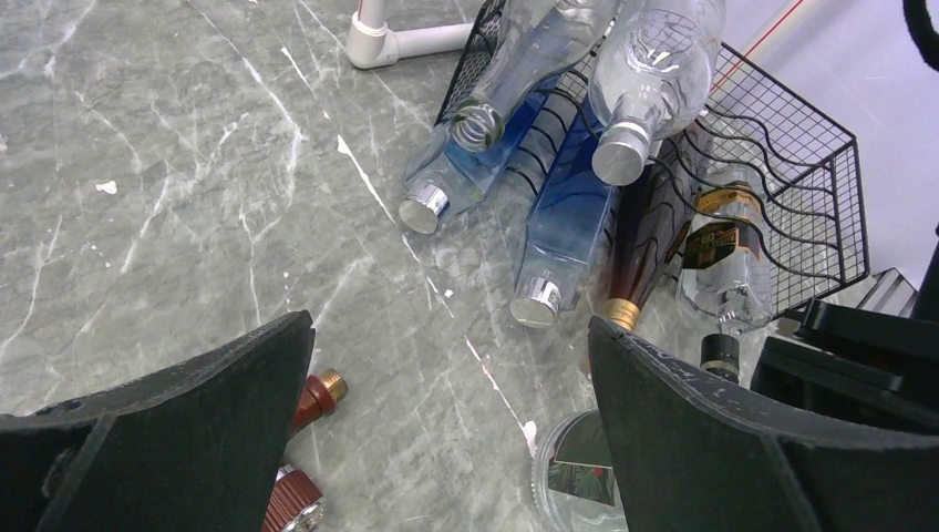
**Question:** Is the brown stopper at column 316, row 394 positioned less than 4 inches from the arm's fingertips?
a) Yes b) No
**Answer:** b) No

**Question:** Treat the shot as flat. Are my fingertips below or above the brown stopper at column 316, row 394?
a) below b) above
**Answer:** b) above

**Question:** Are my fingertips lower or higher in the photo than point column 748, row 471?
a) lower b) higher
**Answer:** b) higher

